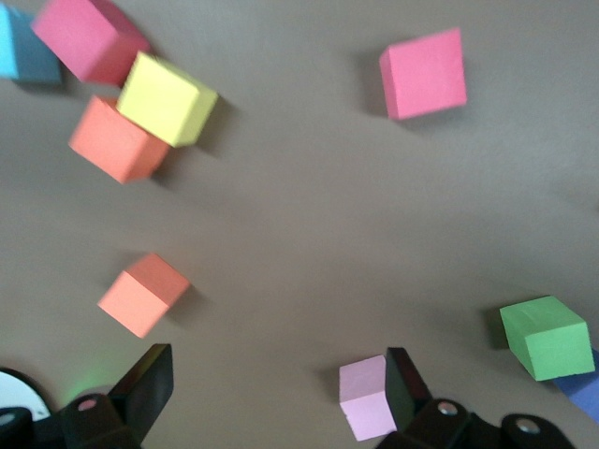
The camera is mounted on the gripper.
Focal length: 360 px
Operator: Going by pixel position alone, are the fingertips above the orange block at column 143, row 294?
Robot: No.
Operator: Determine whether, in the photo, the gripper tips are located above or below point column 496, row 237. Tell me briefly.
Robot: In the photo, the gripper tips are below point column 496, row 237.
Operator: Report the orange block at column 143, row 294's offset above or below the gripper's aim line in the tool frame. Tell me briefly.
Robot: Move the gripper 3.0 centimeters down.
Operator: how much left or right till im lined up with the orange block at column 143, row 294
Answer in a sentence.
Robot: With respect to the gripper tips, the lateral displacement of the orange block at column 143, row 294 is 16.4 centimeters to the left.
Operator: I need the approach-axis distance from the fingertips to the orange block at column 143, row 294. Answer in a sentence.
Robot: Only counting the approach direction, the orange block at column 143, row 294 is forward of the fingertip plane by 22.9 centimeters.
